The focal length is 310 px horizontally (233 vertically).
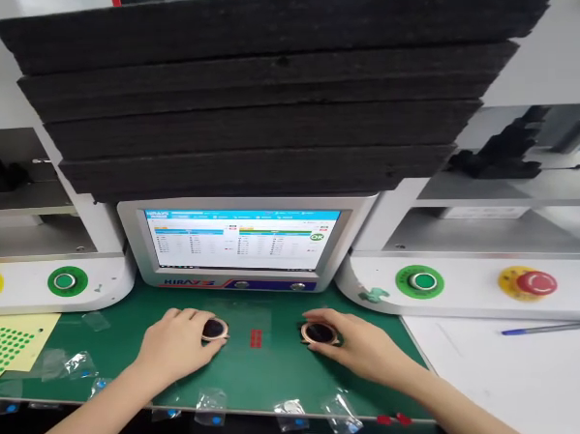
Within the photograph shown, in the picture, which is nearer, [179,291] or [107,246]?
[107,246]

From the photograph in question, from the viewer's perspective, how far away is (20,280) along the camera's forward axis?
34.4cm

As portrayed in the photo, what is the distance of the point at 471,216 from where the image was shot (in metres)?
0.567

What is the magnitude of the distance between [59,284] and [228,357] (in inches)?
10.54

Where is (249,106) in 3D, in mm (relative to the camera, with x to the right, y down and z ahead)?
(-31, -103, 234)

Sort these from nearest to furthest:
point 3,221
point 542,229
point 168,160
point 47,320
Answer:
1. point 168,160
2. point 47,320
3. point 3,221
4. point 542,229

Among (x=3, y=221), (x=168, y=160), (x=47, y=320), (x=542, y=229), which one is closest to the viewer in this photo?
(x=168, y=160)

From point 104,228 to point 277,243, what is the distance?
0.223 meters

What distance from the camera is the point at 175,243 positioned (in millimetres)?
376

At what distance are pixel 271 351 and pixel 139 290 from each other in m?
0.227

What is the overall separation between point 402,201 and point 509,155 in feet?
0.734

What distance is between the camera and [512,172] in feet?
1.790

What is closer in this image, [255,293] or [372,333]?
[372,333]

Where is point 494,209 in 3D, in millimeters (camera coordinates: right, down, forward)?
(280, -7, 577)

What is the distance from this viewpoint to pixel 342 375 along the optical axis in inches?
15.00

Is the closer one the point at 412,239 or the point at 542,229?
the point at 412,239

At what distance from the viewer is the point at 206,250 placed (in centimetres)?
39.1

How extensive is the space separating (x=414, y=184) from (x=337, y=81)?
200 mm

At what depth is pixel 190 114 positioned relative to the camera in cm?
22.7

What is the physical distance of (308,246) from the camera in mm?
411

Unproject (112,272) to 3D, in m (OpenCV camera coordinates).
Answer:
(-0.251, 0.104, 0.386)

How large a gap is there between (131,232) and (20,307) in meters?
0.240

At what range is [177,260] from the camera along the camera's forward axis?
1.310ft
